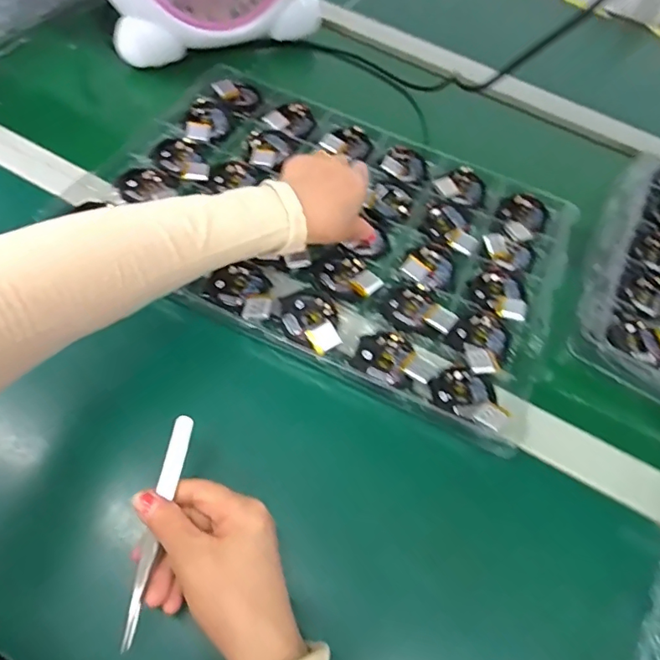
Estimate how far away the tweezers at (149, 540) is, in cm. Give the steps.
Opposite edges: (186, 415), (120, 651)
True size parallel to the image plane ~ 14.8 cm
Apparent size = sqrt((186 - 120)**2 + (651 - 415)**2) = 245 px
Focal length ~ 490 px
Distance from the camera = focal length * true size / apparent size = 490 * 14.8 / 245 = 29.6 cm
